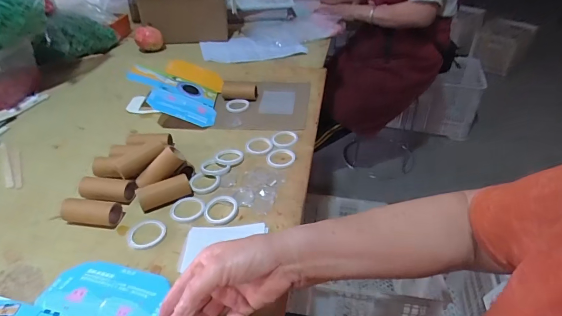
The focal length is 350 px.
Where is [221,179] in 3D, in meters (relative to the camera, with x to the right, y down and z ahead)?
(-0.094, 0.033, 0.556)

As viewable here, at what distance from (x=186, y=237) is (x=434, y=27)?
1.256 metres

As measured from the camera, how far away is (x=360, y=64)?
53.96 inches

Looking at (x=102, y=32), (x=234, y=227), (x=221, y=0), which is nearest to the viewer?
(x=234, y=227)

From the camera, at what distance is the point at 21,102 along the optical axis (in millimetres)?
784

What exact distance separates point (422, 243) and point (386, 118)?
1.176 meters

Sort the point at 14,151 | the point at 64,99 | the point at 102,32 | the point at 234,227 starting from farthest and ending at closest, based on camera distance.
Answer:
the point at 102,32 → the point at 64,99 → the point at 14,151 → the point at 234,227

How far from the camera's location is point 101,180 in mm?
529

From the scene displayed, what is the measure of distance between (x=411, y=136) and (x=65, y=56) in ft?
5.708

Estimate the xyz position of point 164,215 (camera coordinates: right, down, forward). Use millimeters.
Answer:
(-163, 80, 497)

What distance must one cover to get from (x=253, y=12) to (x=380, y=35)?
0.472m

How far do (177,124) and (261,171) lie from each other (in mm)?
220

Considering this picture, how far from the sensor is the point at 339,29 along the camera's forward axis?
1151mm

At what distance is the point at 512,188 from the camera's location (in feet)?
1.146

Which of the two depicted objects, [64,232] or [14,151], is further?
[14,151]

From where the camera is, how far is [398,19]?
1.286 metres

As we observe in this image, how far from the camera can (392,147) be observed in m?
2.032

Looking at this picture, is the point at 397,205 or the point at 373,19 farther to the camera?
the point at 373,19

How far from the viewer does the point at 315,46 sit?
1.099 m

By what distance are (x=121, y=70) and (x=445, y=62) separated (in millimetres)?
1200

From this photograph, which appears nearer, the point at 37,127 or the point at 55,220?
the point at 55,220

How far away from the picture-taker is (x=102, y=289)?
39.7 cm

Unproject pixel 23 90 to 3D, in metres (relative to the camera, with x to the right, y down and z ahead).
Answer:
(-0.577, -0.151, 0.795)
